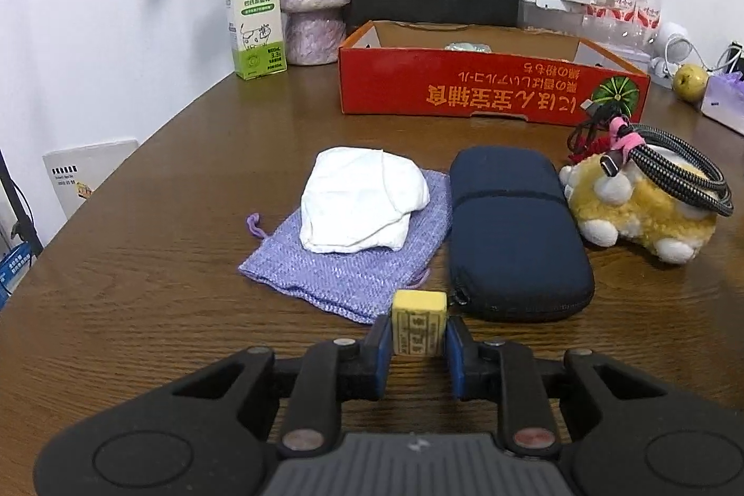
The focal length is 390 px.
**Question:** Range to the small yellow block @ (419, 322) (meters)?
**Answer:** Roughly 0.144 meters

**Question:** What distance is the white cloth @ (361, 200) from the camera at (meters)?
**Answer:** Roughly 0.235 meters

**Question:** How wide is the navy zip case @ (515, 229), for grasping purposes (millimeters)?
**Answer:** Roughly 69 millimeters

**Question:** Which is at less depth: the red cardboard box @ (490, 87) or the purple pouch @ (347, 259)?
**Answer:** The purple pouch

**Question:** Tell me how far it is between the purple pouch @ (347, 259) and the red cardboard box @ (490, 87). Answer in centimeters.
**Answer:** Roughly 24.8 centimeters

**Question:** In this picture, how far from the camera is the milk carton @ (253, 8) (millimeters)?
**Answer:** Roughly 473 millimeters

